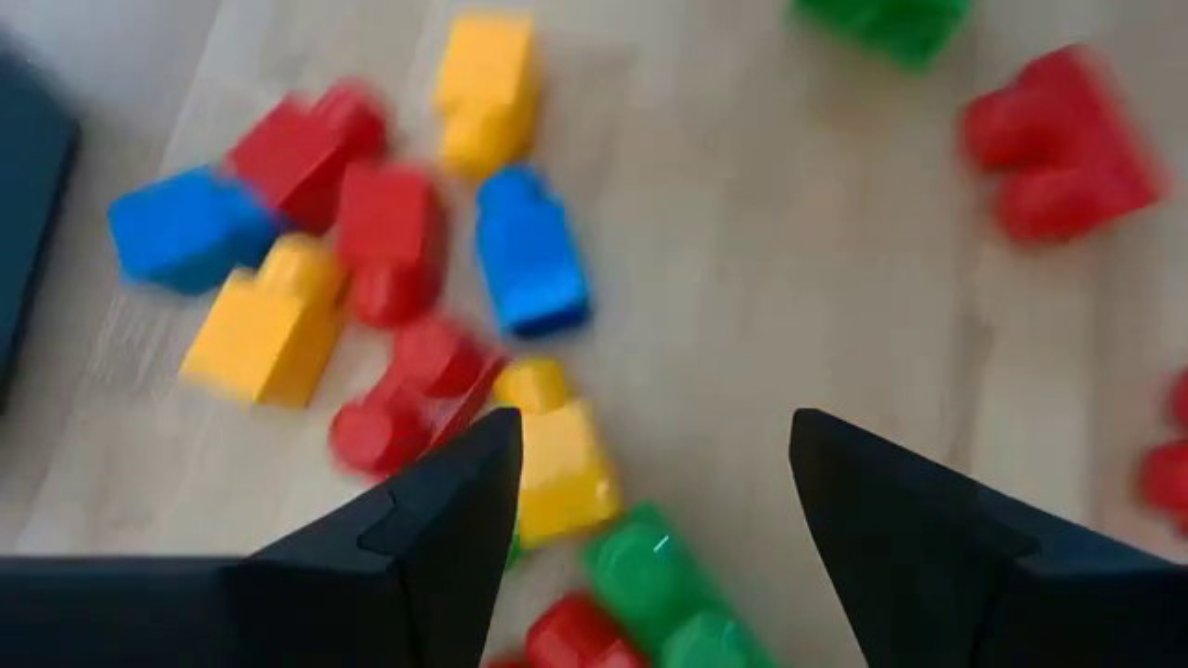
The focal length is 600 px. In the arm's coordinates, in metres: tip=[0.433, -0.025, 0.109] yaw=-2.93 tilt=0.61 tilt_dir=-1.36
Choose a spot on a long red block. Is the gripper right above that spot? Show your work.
Long red block: at (427, 398)
Spot straight below the gripper: (629, 473)
Gap right in the image ≈ -0.067 m
Gap up in the image ≈ 0.023 m
Image right, in the arm's axes = (cos(yaw), sin(yaw)) = (cos(-2.93), sin(-2.93)) = (-0.978, -0.210)
Image up, in the arm's axes = (-sin(yaw), cos(yaw)) = (0.210, -0.978)
Move = gap right * image right + gap up * image up = -0.067 * (-0.978, -0.210) + 0.023 * (0.210, -0.978) = (0.070, -0.008) m
Goal = tip + move = (0.433, -0.025) + (0.070, -0.008) = (0.503, -0.033) m
Distance to move = sqrt(0.070^2 + (-0.008)^2) = 0.070 m
Lined up (within 0.02 m)? 0.070 >= 0.02, so no
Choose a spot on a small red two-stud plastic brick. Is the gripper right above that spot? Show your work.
Small red two-stud plastic brick: at (390, 206)
Spot straight below the gripper: (629, 473)
Gap right in the image ≈ -0.083 m
Gap up in the image ≈ 0.089 m
Image right, in the arm's axes = (cos(yaw), sin(yaw)) = (cos(-2.93), sin(-2.93)) = (-0.978, -0.210)
Image up, in the arm's axes = (-sin(yaw), cos(yaw)) = (0.210, -0.978)
Move = gap right * image right + gap up * image up = -0.083 * (-0.978, -0.210) + 0.089 * (0.210, -0.978) = (0.100, -0.070) m
Goal = tip + move = (0.433, -0.025) + (0.100, -0.070) = (0.533, -0.095) m
Distance to move = sqrt(0.100^2 + (-0.070)^2) = 0.122 m
Lined up (within 0.02 m)? 0.122 >= 0.02, so no
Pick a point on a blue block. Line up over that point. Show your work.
Blue block: at (529, 260)
Spot straight below the gripper: (629, 473)
Gap right in the image ≈ -0.034 m
Gap up in the image ≈ 0.069 m
Image right, in the arm's axes = (cos(yaw), sin(yaw)) = (cos(-2.93), sin(-2.93)) = (-0.978, -0.210)
Image up, in the arm's axes = (-sin(yaw), cos(yaw)) = (0.210, -0.978)
Move = gap right * image right + gap up * image up = -0.034 * (-0.978, -0.210) + 0.069 * (0.210, -0.978) = (0.048, -0.060) m
Goal = tip + move = (0.433, -0.025) + (0.048, -0.060) = (0.481, -0.085) m
Distance to move = sqrt(0.048^2 + (-0.060)^2) = 0.077 m
Lined up before the move (within 0.02 m)? 0.077 >= 0.02, so no
